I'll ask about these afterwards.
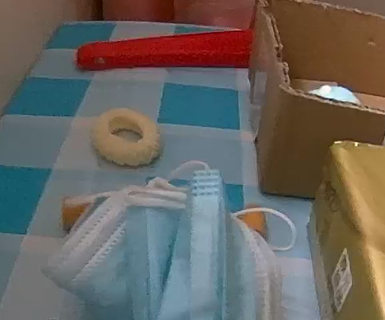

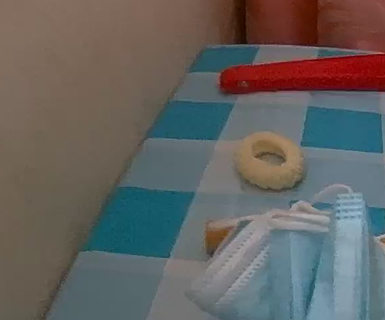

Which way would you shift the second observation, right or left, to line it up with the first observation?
left
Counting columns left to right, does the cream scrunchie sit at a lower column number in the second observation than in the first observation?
no
